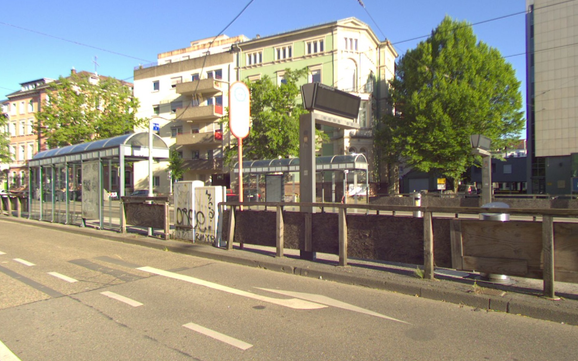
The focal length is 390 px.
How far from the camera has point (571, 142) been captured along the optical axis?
32665 mm

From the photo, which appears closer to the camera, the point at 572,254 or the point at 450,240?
the point at 572,254

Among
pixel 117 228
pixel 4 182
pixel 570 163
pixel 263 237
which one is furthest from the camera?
pixel 4 182

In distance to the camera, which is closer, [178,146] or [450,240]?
[450,240]

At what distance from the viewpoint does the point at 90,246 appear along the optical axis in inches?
381

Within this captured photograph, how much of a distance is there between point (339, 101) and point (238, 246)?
3867mm

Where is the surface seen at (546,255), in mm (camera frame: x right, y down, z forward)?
(3062, 862, 4692)

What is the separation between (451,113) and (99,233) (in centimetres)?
2739

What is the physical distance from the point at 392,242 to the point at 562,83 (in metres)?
35.7

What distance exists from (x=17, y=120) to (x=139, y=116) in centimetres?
2658

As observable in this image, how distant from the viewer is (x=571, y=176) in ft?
108

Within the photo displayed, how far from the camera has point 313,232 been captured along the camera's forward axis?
6.96m

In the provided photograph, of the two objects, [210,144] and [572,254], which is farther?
[210,144]

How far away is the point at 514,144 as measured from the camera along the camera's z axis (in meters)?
32.8

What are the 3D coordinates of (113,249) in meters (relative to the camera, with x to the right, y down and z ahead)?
(-4.21, 1.61, 9.27)

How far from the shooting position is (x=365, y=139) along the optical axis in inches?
1377

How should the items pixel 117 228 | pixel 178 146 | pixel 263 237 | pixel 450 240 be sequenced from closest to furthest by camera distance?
pixel 450 240 < pixel 263 237 < pixel 117 228 < pixel 178 146

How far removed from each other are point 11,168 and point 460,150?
6356cm

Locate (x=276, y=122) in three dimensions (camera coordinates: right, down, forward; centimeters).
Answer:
(-96, -449, 3107)

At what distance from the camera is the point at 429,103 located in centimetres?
3013

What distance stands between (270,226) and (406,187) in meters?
46.2

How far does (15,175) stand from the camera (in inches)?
2351

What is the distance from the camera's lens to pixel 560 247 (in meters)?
4.59
